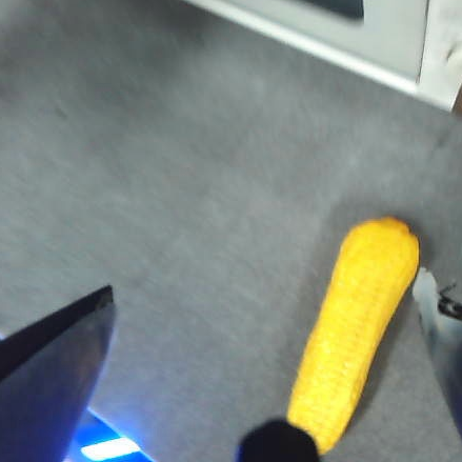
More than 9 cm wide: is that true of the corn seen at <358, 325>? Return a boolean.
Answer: False
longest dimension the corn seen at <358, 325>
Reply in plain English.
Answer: I'd put the corn seen at <358, 325> at 13.0 cm.
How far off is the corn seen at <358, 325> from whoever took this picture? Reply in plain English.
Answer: About 26.5 cm.
